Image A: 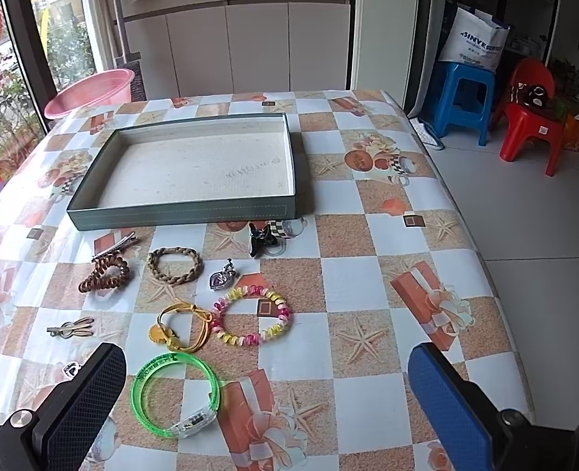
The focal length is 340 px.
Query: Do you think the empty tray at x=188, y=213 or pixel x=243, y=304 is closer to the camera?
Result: Pixel x=243, y=304
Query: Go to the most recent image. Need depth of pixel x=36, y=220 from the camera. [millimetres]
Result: Roughly 388mm
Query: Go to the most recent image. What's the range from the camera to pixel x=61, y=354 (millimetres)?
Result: Roughly 262mm
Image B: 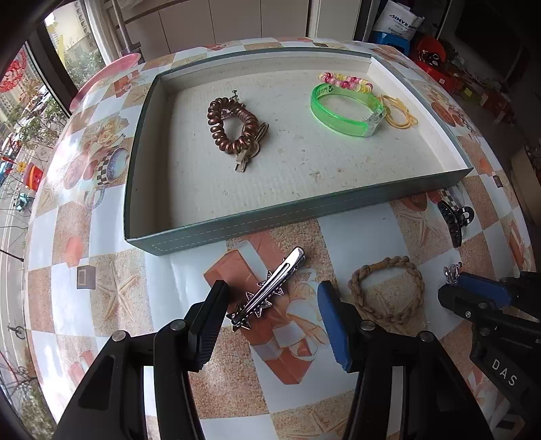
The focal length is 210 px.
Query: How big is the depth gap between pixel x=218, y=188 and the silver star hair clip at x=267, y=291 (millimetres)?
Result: Roughly 27mm
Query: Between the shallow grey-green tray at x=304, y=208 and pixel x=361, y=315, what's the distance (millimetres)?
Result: Roughly 77mm
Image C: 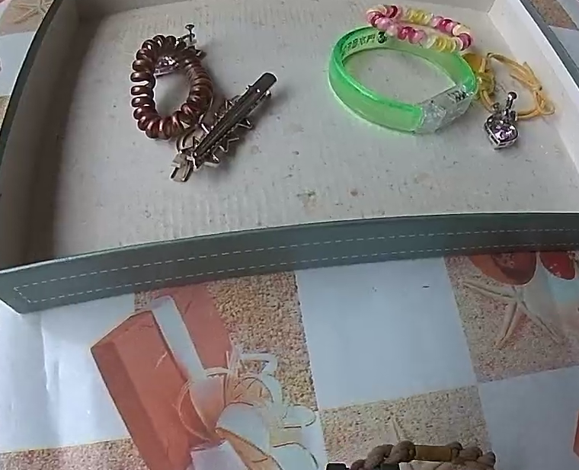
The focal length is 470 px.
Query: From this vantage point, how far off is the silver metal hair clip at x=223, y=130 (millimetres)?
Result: Roughly 204mm
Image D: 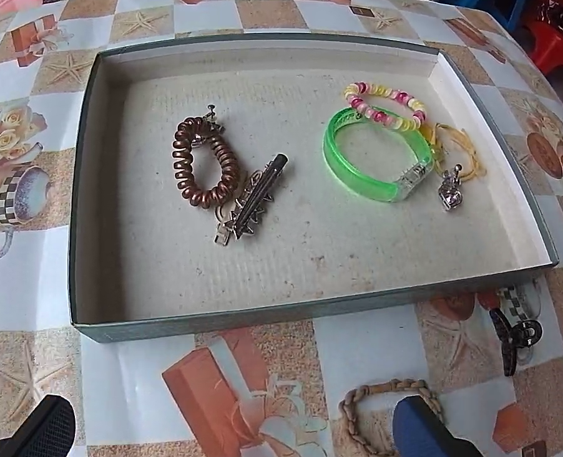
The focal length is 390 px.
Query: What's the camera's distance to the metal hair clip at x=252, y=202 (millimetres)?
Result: Roughly 219mm
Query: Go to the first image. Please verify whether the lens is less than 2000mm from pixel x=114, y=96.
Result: Yes
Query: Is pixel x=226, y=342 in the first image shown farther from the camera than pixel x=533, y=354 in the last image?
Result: Yes
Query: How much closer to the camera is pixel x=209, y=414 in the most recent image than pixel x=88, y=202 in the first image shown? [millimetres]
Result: 237mm
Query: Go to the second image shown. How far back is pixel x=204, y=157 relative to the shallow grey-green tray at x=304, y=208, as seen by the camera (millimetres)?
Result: Roughly 40mm
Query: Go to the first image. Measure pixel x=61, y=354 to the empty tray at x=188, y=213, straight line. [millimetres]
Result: Roughly 213mm
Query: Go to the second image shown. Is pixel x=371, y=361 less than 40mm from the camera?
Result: No
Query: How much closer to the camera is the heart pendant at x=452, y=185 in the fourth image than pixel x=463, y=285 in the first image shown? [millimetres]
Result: 72mm
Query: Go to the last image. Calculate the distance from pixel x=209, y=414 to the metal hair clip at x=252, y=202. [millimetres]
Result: Roughly 118mm
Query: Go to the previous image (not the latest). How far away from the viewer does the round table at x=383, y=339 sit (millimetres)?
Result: Roughly 173mm
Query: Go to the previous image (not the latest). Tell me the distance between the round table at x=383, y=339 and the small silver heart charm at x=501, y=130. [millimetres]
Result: Roughly 132mm
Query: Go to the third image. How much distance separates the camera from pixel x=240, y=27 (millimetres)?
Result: Roughly 261mm
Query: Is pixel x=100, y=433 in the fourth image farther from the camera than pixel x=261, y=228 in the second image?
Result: Yes
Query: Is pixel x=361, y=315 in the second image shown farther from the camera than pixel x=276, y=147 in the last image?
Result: No
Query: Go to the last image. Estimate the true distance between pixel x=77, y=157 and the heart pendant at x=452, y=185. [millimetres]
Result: Roughly 241mm
